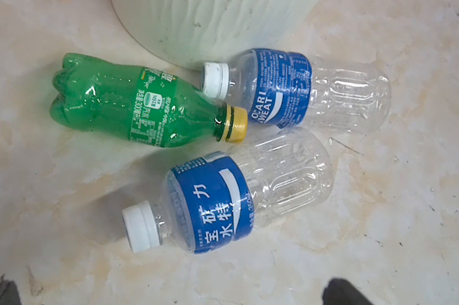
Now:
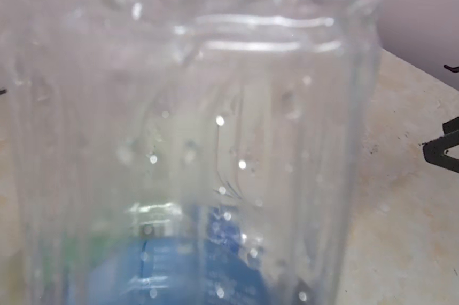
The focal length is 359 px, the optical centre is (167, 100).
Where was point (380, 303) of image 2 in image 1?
[443, 178]
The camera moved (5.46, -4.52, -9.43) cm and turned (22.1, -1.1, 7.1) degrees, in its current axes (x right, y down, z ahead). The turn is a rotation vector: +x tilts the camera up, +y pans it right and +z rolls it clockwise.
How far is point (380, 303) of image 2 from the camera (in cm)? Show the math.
Match in image 1: (443, 178)
Lens distortion: small, but non-square pixels can throw off triangulation
Depth ~ 38.9 cm
